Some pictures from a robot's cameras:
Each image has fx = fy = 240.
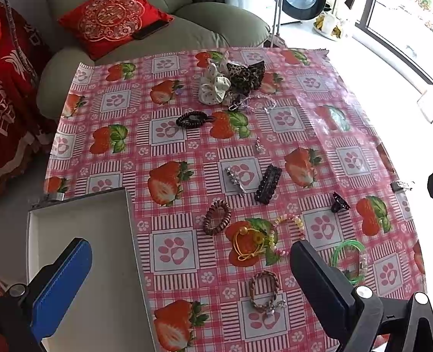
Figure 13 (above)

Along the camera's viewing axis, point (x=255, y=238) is 14.4in out.
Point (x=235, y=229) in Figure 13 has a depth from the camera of 14.9in.
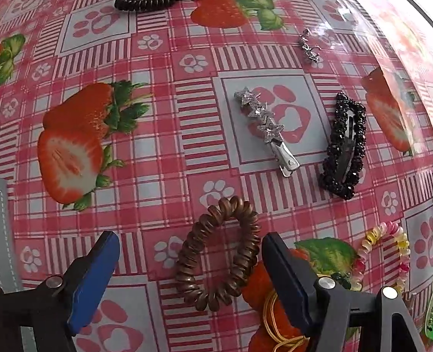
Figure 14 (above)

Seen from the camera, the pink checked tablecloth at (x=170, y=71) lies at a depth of 5.9in.
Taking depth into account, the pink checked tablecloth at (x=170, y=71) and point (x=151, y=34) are 1.8in apart.
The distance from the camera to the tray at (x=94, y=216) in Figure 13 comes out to 14.7in.
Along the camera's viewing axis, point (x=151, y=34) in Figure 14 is 6.2in out.
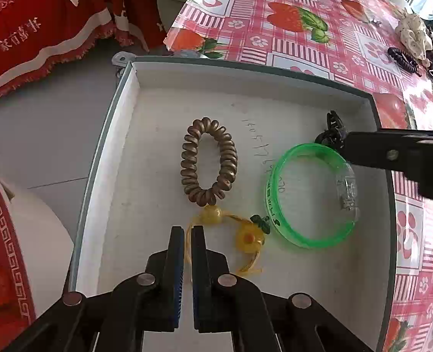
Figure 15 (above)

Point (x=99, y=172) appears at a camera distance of 5.4in.
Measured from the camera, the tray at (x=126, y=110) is 6.5in away.
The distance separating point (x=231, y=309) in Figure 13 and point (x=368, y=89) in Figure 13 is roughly 74.2in.
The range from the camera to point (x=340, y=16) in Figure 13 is 64.0in.
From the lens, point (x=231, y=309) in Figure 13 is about 12.4in away.
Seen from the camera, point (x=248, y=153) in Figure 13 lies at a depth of 17.6in.
